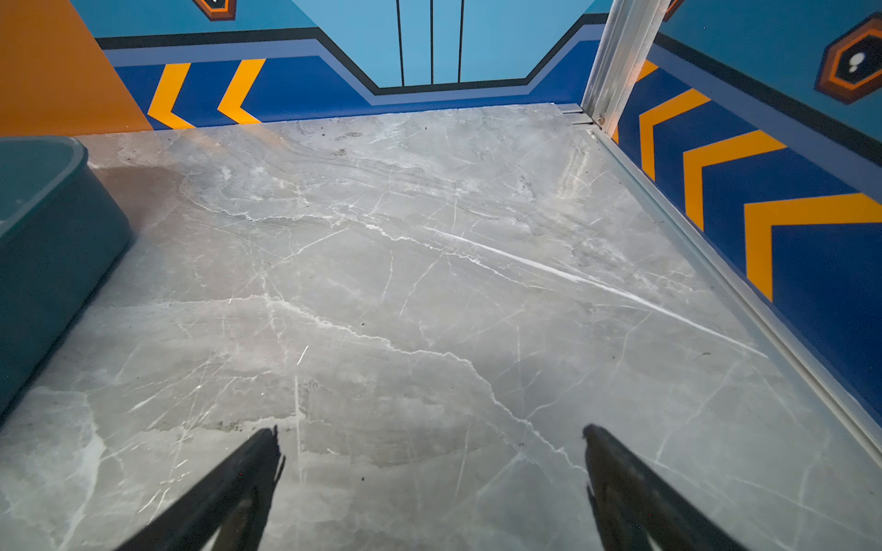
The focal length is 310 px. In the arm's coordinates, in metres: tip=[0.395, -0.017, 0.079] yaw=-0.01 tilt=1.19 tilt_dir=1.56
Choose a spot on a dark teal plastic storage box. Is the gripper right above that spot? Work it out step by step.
Dark teal plastic storage box: pixel (65, 232)
Spot straight below the gripper: (433, 487)
Offset right in the picture: about -0.225 m
Offset up in the picture: about 0.115 m
Picture right, in the arm's axes = (cos(yaw), sin(yaw)) = (cos(-0.01), sin(-0.01)) = (1.000, -0.010)
Picture up, in the arm's axes = (-sin(yaw), cos(yaw)) = (0.010, 1.000)
Move = offset right * picture right + offset up * picture up = -0.225 * (1.000, -0.010) + 0.115 * (0.010, 1.000) = (-0.224, 0.117) m
Goal = tip + move = (0.395, -0.017) + (-0.224, 0.117) = (0.171, 0.100) m
Distance to move = sqrt((-0.224)^2 + 0.117^2) = 0.253 m
Lined up (within 0.02 m)? 0.253 >= 0.02, so no
